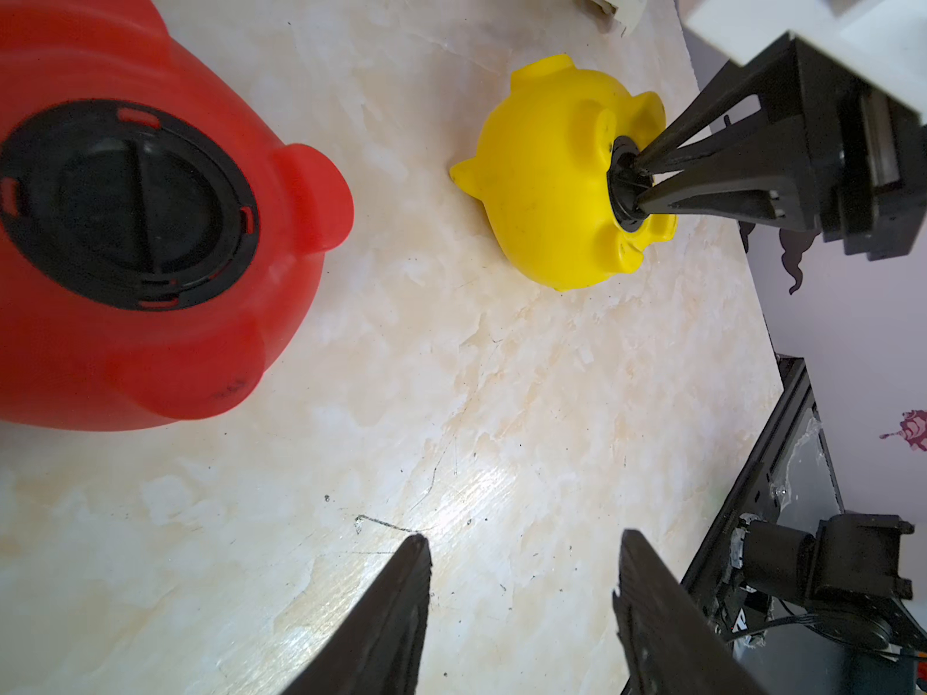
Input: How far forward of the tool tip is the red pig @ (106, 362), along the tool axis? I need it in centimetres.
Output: 1.1
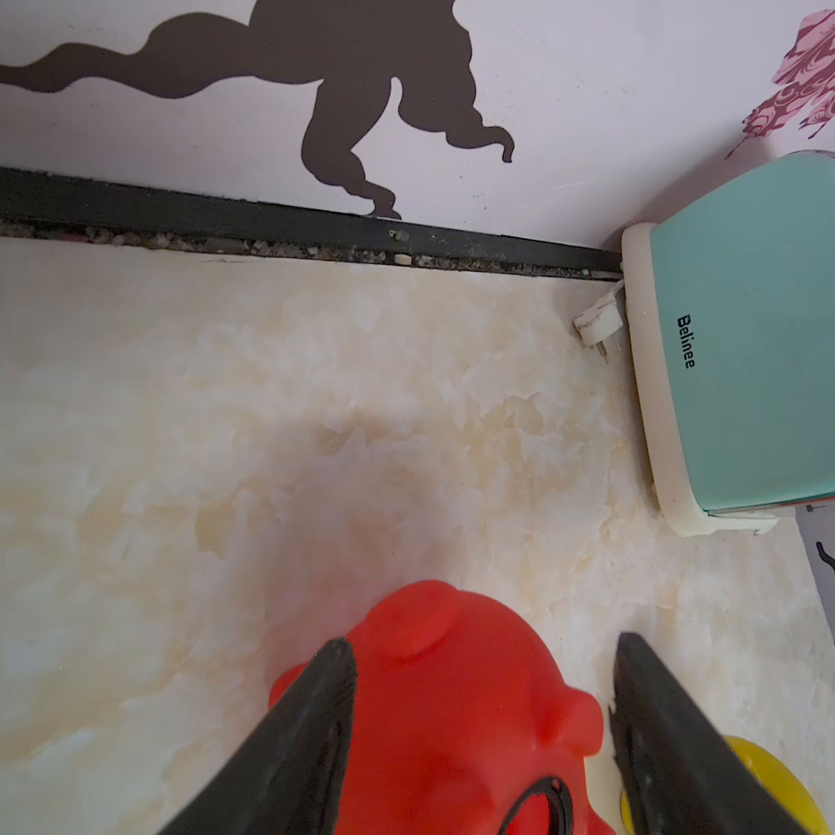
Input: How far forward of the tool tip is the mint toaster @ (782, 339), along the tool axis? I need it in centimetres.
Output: 25.9
